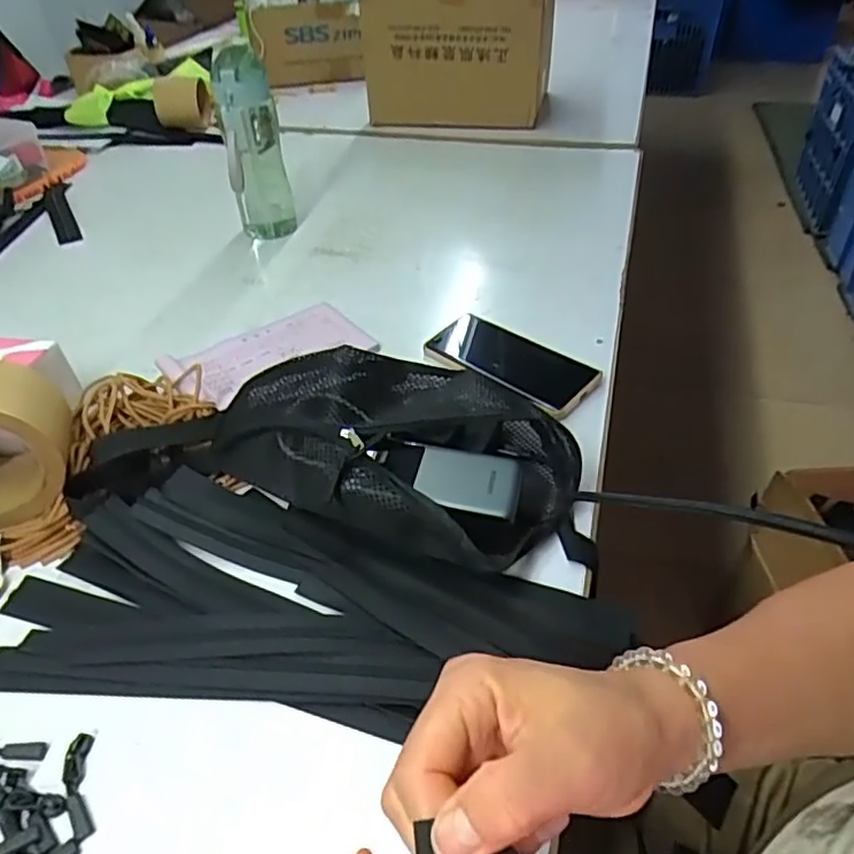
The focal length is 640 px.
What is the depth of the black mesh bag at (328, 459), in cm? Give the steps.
Edges: (69, 479), (594, 559)
Actual size ≈ 42.1 cm
Apparent size = √((594 − 69)² + (559 − 479)²) = 531 px
Distance = focal length × actual size ÷ apparent size = 640 × 42.1 ÷ 531 = 50.7 cm
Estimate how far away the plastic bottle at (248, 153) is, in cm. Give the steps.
Edges: (232, 44), (271, 239)
Actual size ≈ 24.3 cm
Apparent size = √((271 − 232)² + (239 − 44)²) = 199 px
Distance = focal length × actual size ÷ apparent size = 640 × 24.3 ÷ 199 = 78.2 cm
